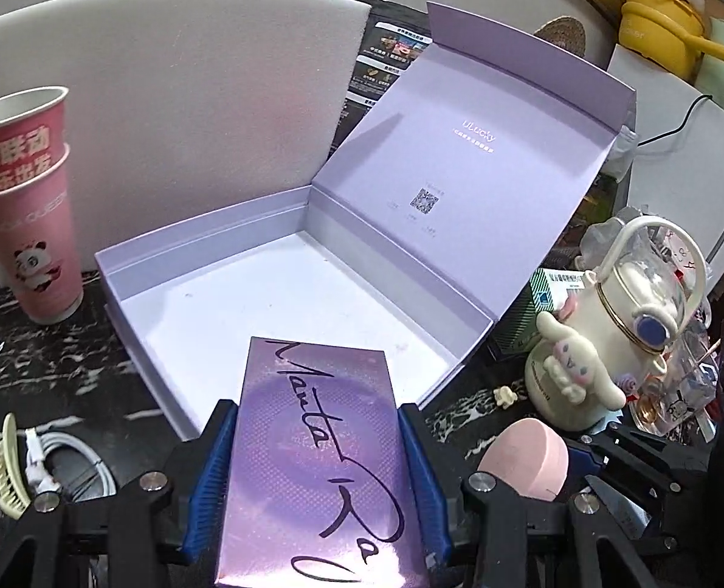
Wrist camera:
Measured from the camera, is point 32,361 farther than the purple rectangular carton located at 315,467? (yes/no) Yes
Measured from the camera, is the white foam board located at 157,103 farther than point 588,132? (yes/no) No
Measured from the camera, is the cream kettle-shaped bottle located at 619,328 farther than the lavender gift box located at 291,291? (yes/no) No
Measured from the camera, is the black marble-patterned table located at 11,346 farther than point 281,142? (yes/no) No
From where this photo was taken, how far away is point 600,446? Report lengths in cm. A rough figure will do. 16 centimetres
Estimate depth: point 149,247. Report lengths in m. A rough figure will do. 0.26 metres
